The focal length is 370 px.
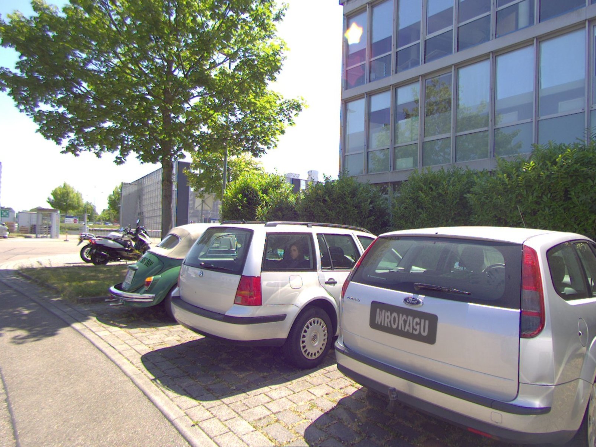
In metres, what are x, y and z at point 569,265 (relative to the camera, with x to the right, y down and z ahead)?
(2.05, 0.30, 2.76)

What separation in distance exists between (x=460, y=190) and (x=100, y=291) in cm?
812

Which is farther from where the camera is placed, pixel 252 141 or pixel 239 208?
pixel 239 208

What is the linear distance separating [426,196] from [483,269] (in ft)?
23.2

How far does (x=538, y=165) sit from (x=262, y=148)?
266 inches

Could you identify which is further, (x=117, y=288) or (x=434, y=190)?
(x=434, y=190)

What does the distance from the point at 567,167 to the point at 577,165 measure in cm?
15

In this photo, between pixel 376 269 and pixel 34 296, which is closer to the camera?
pixel 376 269

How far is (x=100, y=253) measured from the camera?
11.4 metres

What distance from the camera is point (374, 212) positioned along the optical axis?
10705 millimetres

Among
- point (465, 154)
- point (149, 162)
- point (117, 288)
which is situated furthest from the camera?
point (465, 154)

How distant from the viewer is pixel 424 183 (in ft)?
30.9

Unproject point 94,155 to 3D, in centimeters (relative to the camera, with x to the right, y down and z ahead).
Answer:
(-581, -187, 1054)

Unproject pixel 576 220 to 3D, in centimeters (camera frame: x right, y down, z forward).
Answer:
(495, -4, 650)

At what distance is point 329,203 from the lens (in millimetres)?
10681

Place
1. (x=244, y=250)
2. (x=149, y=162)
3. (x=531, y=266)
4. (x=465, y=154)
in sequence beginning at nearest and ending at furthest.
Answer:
(x=531, y=266) → (x=244, y=250) → (x=149, y=162) → (x=465, y=154)

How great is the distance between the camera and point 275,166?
14.4 metres

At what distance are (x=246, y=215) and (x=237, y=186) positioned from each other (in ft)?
4.76

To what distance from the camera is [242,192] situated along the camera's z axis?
14.4 meters

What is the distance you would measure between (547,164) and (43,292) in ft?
32.5

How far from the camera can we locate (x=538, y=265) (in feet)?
7.28

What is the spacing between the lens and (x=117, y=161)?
11.6 metres

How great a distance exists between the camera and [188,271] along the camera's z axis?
399 cm
